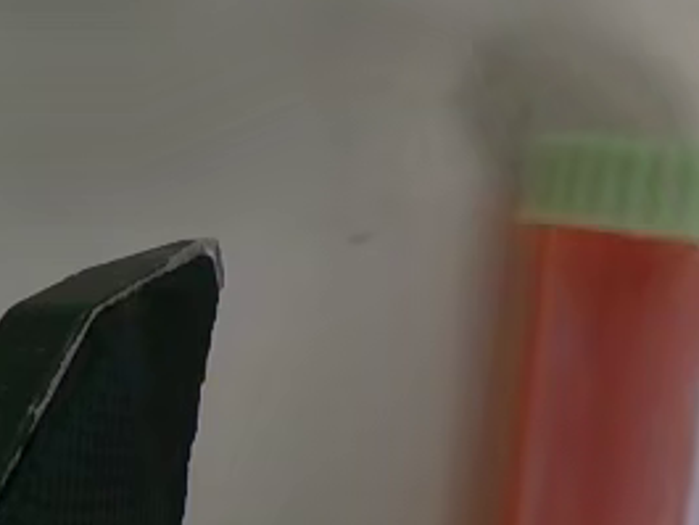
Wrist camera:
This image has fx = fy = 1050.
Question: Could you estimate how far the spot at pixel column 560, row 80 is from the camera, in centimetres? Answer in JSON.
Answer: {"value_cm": 15.0}

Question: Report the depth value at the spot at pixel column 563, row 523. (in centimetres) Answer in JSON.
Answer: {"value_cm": 13.8}

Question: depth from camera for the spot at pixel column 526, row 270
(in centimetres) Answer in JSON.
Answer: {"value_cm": 15.1}

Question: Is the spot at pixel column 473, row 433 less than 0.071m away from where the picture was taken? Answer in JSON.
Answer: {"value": false}

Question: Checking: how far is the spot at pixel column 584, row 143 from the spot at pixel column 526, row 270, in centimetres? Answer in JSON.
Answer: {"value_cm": 2.4}

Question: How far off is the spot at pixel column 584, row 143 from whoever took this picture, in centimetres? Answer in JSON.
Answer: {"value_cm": 13.5}

